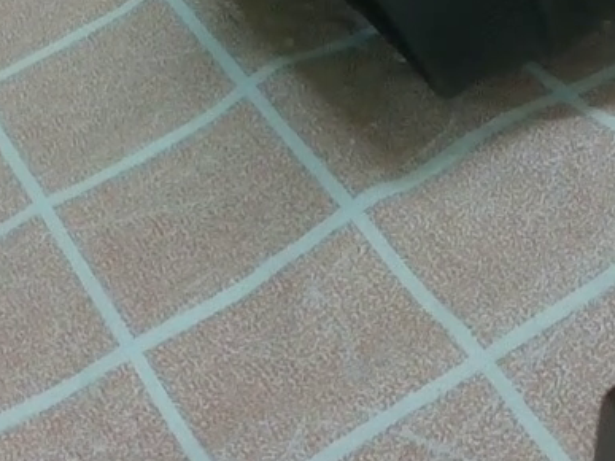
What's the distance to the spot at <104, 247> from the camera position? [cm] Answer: About 27 cm.
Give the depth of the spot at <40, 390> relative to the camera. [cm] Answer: About 26 cm.
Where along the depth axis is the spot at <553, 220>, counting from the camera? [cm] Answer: About 26 cm.
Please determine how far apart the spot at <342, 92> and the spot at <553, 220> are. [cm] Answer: About 5 cm.
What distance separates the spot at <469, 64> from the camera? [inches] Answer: About 11 in.
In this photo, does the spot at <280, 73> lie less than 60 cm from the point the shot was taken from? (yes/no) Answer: Yes.
